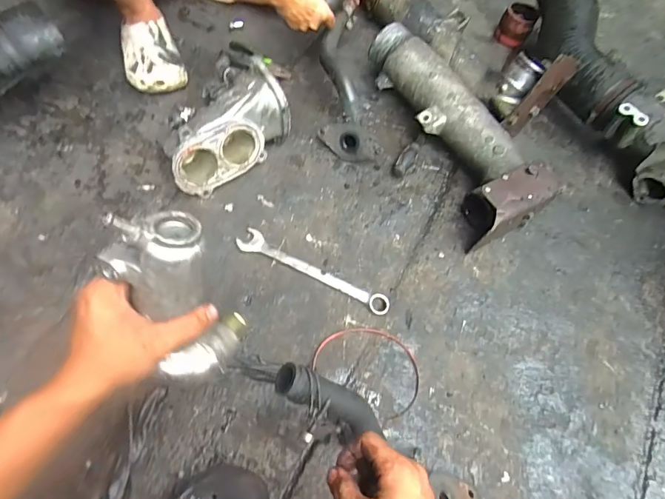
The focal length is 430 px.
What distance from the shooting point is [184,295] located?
34.3cm

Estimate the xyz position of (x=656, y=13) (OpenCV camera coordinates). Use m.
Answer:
(0.776, -0.565, 1.020)

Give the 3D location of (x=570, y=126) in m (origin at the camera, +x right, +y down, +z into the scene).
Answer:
(0.489, -0.253, 0.874)

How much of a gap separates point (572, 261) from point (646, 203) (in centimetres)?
20.3

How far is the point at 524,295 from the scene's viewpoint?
697 millimetres

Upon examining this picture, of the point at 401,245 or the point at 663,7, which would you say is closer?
the point at 401,245

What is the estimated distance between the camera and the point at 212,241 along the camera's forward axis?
0.706m

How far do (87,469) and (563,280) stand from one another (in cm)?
75.5

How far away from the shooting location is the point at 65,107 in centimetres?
80.9

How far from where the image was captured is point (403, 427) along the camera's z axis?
1.961 ft

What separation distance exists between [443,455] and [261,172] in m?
0.542

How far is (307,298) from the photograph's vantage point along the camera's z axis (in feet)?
2.201

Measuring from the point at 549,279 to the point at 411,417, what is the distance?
0.329 m

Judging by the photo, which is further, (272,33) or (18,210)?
(272,33)

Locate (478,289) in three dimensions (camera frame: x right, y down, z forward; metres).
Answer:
(0.237, 0.066, 0.694)

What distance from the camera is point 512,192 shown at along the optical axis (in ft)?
2.157

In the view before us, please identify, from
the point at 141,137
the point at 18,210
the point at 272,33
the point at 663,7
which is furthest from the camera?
the point at 663,7

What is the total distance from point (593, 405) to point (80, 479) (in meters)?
0.711

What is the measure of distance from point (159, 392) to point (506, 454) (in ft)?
1.603

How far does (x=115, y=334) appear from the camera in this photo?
13.07 inches

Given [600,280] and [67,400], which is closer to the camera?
[67,400]

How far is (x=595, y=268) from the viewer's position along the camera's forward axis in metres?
0.718

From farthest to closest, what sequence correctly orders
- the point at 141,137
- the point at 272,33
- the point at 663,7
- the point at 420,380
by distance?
the point at 663,7
the point at 272,33
the point at 141,137
the point at 420,380
